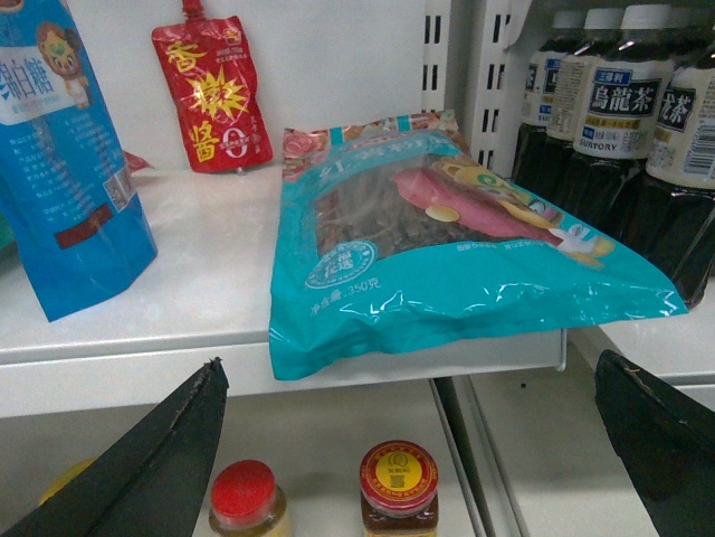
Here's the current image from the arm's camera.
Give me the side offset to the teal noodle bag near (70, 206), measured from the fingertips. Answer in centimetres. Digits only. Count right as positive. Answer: -16.9
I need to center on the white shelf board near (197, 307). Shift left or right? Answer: left
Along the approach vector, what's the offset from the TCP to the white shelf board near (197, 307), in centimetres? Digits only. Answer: 14.7
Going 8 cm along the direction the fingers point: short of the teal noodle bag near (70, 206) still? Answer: Yes
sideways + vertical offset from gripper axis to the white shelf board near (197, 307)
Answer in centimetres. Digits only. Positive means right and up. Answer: [-10.9, -7.8]
